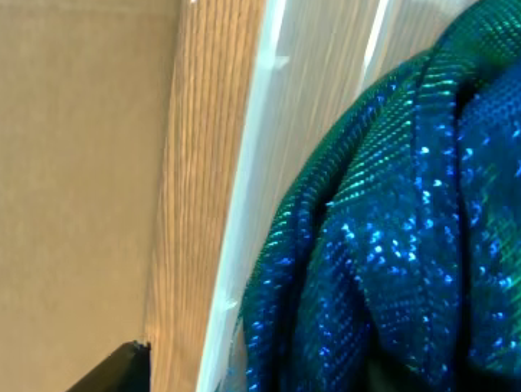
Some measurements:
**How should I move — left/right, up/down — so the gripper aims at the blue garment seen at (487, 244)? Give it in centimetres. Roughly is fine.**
right: 4 cm and up: 3 cm

